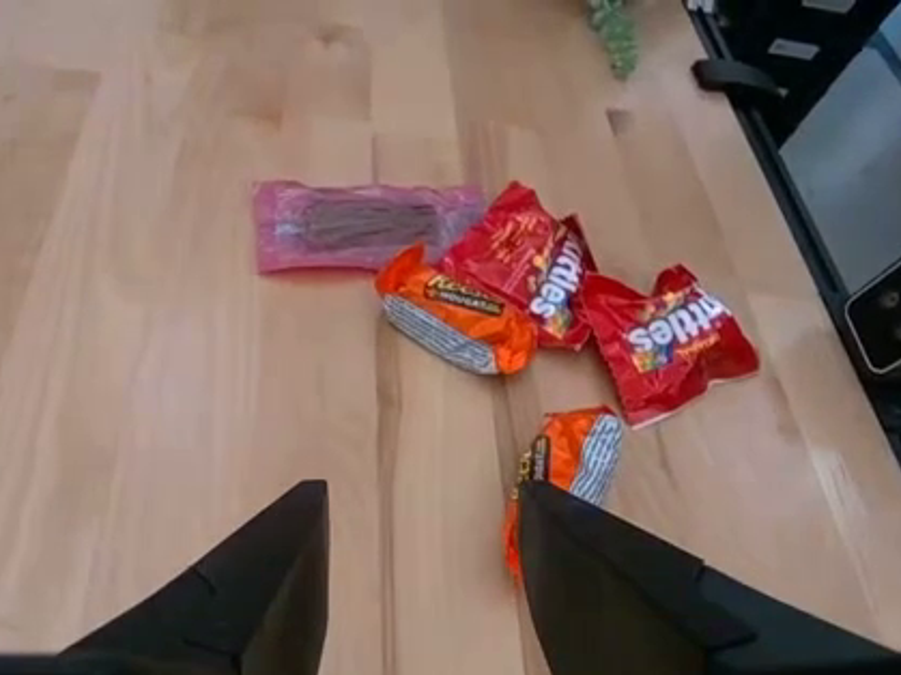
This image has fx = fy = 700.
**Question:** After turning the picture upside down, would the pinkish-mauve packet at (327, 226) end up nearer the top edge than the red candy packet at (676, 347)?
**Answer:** no

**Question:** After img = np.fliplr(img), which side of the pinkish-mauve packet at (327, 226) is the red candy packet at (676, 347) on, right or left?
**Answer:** left

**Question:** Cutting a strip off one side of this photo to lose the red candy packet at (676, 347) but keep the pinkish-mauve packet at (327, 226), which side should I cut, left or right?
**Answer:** right

